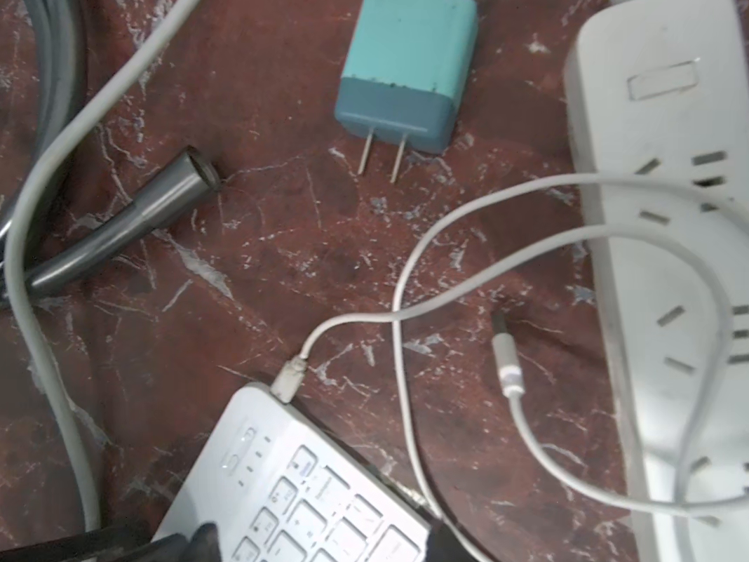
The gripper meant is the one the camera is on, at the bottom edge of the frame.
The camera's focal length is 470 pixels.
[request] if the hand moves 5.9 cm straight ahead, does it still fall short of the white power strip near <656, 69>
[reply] Yes
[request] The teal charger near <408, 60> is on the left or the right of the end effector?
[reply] Right
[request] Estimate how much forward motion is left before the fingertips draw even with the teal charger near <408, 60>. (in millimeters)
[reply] 114 mm
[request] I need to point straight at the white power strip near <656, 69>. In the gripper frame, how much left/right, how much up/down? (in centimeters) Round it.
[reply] Right by 10 cm and up by 8 cm
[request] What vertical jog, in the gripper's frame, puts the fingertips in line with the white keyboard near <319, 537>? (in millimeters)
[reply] Down by 93 mm
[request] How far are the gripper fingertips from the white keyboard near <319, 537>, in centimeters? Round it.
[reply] 12 cm
